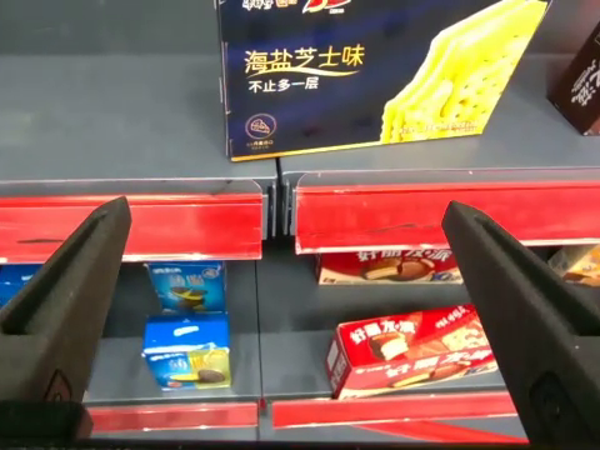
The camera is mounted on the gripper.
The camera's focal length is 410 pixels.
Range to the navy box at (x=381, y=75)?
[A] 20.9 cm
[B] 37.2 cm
[A]

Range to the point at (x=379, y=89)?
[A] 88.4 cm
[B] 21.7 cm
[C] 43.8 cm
[B]

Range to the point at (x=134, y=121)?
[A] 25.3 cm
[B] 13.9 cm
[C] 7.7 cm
[A]

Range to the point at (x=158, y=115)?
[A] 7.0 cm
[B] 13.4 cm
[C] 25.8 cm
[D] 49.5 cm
[C]

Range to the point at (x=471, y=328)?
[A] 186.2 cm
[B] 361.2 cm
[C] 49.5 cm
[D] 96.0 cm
[C]

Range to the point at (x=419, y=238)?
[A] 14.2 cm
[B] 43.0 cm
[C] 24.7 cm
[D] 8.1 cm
[C]

